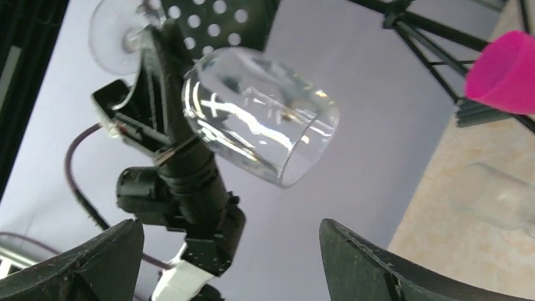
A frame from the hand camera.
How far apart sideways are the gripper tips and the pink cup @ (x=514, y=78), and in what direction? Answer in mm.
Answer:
306 millimetres to the right
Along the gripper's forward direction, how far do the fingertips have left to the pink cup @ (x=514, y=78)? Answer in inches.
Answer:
About 9.2 inches
